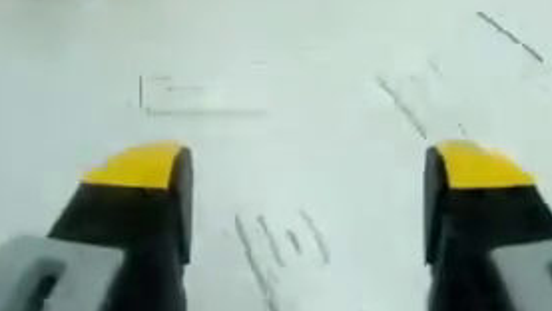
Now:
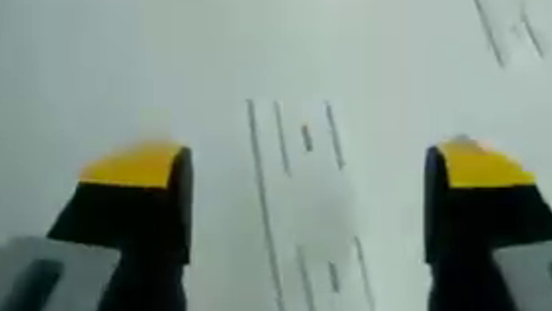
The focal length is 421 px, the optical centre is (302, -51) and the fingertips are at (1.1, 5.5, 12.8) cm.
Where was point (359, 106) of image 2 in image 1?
[334, 212]
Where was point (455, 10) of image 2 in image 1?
[397, 129]
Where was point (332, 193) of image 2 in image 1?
[325, 284]
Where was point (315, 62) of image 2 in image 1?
[286, 183]
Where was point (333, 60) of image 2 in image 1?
[301, 180]
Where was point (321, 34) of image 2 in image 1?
[285, 161]
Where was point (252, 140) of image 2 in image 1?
[244, 248]
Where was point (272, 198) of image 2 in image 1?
[275, 293]
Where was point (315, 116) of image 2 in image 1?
[298, 224]
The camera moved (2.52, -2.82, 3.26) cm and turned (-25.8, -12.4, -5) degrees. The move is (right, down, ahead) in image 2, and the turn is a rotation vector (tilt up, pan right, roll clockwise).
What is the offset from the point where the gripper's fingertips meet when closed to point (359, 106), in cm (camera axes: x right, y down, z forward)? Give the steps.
Match in image 1: (334, 212)
Lens distortion: too large to triangulate
Estimated depth ≈ 18.3 cm
Right of the camera ≈ 2.6 cm
Down from the camera ≈ 7.2 cm
Offset = (right, down, depth) - fingertips = (2.6, 7.2, 18.3) - (1.1, 5.5, 12.8) = (1.5, 1.7, 5.5) cm
Between the fingers? no
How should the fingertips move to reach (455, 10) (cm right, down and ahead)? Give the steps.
Match in image 1: (397, 129)
Lens distortion: too large to triangulate
Estimated depth ≈ 23.5 cm
Right of the camera ≈ 9.0 cm
Down from the camera ≈ 3.6 cm
Offset = (right, down, depth) - fingertips = (9.0, 3.6, 23.5) - (1.1, 5.5, 12.8) = (7.9, -1.9, 10.7) cm
Between the fingers? no
